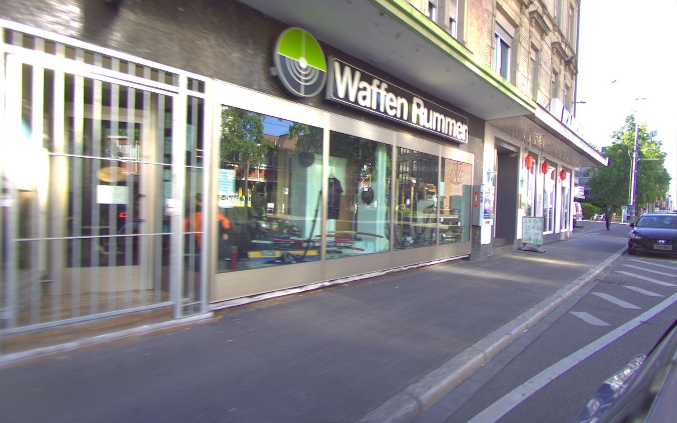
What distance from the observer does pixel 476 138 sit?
9117 millimetres

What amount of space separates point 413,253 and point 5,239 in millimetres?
5970

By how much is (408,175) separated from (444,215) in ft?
6.74

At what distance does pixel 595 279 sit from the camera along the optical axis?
7.54 metres

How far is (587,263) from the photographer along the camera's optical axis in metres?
9.14

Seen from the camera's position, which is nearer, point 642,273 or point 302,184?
point 302,184

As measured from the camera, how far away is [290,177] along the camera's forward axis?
21.5ft

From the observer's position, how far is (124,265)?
429cm

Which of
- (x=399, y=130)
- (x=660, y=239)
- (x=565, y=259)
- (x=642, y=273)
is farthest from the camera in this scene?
(x=660, y=239)

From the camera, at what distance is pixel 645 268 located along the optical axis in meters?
9.01

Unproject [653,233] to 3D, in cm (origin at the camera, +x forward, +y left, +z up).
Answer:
(1176, -1072, -83)

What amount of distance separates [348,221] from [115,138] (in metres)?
4.46

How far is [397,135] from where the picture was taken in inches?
256

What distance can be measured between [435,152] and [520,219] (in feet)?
20.7

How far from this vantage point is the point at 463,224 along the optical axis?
914 centimetres

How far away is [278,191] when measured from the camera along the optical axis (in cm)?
642

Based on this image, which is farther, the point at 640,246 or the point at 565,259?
the point at 640,246

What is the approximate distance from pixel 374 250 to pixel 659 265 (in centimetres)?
874

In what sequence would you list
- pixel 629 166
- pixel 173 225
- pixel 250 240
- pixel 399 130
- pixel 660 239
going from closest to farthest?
pixel 173 225 < pixel 250 240 < pixel 399 130 < pixel 660 239 < pixel 629 166

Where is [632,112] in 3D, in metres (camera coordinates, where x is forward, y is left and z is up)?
(49.36, -42.12, 12.91)

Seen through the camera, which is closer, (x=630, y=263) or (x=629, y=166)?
(x=630, y=263)

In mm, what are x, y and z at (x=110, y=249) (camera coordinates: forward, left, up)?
(3406, 2175, -394)

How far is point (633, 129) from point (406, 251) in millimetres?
59129
